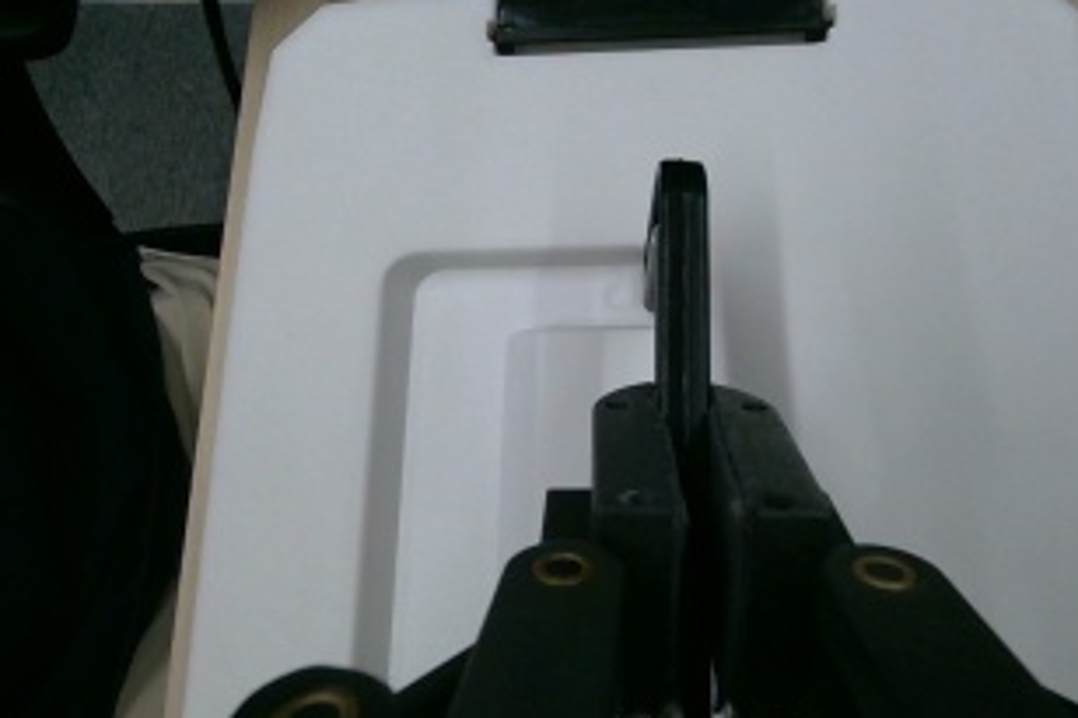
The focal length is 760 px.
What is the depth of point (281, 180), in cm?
16.1
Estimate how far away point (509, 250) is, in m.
0.152
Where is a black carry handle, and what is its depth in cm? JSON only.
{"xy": [719, 5], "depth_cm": 14.3}
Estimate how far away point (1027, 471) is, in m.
0.121
